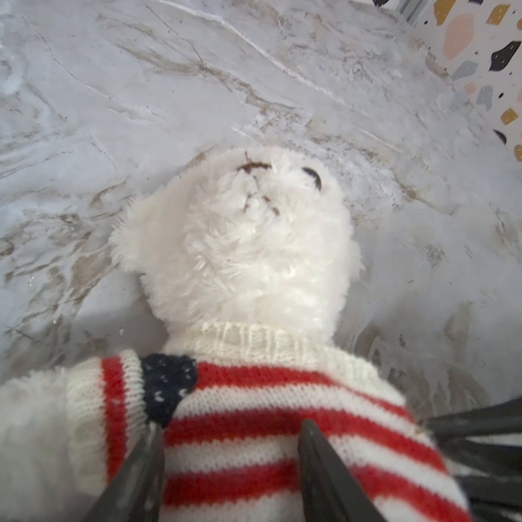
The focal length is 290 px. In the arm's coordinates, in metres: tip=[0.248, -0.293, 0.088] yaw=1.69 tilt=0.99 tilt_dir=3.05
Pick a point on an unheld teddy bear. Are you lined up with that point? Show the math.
Unheld teddy bear: at (237, 243)
Spot straight below the gripper: (228, 444)
Error right in the picture ~ 0.006 m
Error up in the picture ~ 0.074 m
Picture right, in the arm's axes = (cos(yaw), sin(yaw)) = (cos(1.69), sin(1.69)) = (-0.119, 0.993)
Picture up, in the arm's axes = (-sin(yaw), cos(yaw)) = (-0.993, -0.119)
Move = error right * picture right + error up * picture up = 0.006 * (-0.119, 0.993) + 0.074 * (-0.993, -0.119) = (-0.074, -0.003) m
Target = tip + move = (0.248, -0.293) + (-0.074, -0.003) = (0.174, -0.296) m
Distance to move = sqrt((-0.074)**2 + (-0.003)**2) = 0.074 m
Lined up (within 0.02 m)? 0.074 >= 0.02, so no
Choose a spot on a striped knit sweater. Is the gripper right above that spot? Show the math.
Striped knit sweater: at (234, 383)
Spot straight below the gripper: (228, 444)
Error right in the picture ~ 0.002 m
Error up in the picture ~ 0.018 m
Picture right, in the arm's axes = (cos(yaw), sin(yaw)) = (cos(1.69), sin(1.69)) = (-0.119, 0.993)
Picture up, in the arm's axes = (-sin(yaw), cos(yaw)) = (-0.993, -0.119)
Move = error right * picture right + error up * picture up = 0.002 * (-0.119, 0.993) + 0.018 * (-0.993, -0.119) = (-0.018, 0.000) m
Target = tip + move = (0.248, -0.293) + (-0.018, 0.000) = (0.230, -0.293) m
Distance to move = sqrt((-0.018)**2 + 0.000**2) = 0.018 m
Lined up (within 0.02 m)? 0.018 < 0.02, so yes
